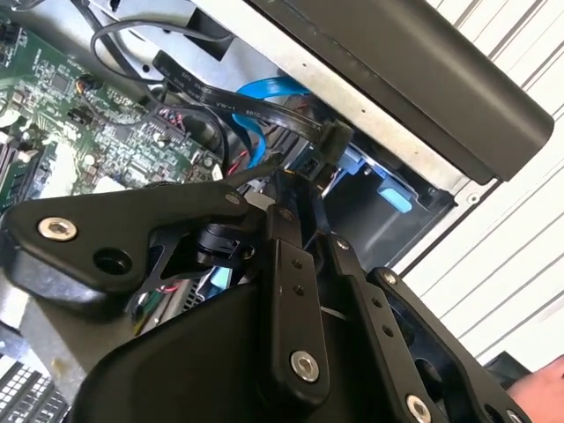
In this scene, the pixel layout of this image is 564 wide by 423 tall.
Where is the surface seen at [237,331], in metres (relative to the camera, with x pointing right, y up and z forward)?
(-0.009, -0.026, 0.076)

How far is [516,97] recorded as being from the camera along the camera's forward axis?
13.4 cm

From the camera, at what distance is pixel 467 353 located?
0.10 m

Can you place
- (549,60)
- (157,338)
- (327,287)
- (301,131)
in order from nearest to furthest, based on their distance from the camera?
(157,338) < (327,287) < (301,131) < (549,60)

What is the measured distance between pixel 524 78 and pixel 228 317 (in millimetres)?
315

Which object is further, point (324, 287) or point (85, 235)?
point (324, 287)

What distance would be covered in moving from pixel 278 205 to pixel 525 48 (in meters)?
0.27

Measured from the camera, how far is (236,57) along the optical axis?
192 mm

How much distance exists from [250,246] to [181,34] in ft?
0.46

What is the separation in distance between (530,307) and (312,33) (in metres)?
0.40

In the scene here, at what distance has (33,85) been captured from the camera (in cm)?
28.2

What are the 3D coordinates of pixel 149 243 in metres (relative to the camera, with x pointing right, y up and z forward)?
(-0.030, -0.008, 0.080)

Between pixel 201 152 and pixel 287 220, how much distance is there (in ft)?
0.65

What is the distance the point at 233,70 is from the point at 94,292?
0.527 feet

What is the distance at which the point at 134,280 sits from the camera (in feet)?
0.23

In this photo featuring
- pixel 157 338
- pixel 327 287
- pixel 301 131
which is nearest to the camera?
pixel 157 338

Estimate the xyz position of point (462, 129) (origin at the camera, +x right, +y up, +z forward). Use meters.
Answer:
(0.070, 0.031, 0.135)

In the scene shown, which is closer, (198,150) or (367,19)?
(367,19)

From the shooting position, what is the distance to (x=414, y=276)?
1.204 feet

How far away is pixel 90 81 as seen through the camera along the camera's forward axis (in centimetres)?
27.4

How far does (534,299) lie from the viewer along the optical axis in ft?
1.22

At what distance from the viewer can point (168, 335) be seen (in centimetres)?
6.7

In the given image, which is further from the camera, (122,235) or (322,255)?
(322,255)
